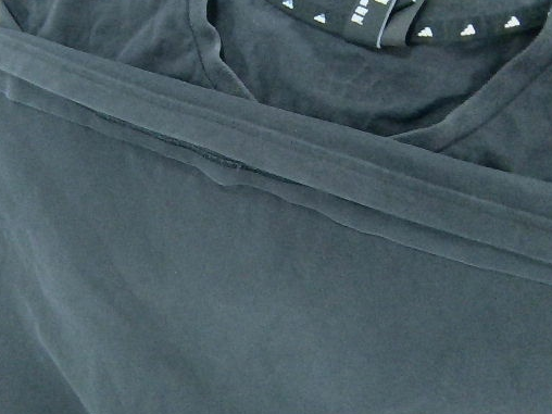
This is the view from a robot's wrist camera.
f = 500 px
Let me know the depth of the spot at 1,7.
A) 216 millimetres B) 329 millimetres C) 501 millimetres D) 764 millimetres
B

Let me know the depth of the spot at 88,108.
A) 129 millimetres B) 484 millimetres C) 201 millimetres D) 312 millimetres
D

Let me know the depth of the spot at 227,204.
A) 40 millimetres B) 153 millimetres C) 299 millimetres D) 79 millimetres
C

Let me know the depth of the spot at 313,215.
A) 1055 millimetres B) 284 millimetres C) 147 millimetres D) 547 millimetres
B

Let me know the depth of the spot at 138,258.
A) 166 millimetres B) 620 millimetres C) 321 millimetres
C

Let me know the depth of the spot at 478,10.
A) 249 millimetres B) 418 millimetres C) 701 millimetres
A

